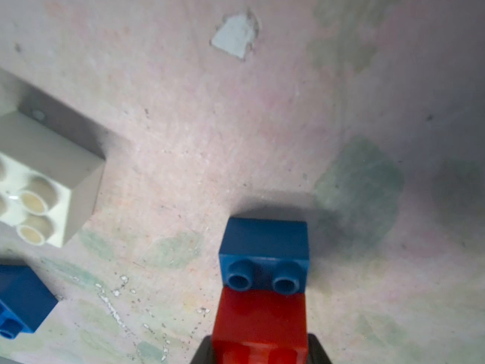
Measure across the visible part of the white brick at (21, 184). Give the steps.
Physical size: about 3.6 cm
Edge pixels: (4, 223), (47, 127)
Size in pixels = sqrt((47 - 4)^2 + (223 - 127)^2) = 105 px
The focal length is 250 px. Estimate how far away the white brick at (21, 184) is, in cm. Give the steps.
Depth = focal length * physical size / size in pixels = 250 * 3.6 / 105 = 8.6 cm
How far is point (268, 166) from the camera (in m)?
0.090
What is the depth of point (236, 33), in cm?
6.9
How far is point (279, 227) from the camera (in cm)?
9.9
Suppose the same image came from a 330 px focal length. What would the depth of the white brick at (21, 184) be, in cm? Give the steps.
Depth = focal length * physical size / size in pixels = 330 * 3.6 / 105 = 11.3 cm
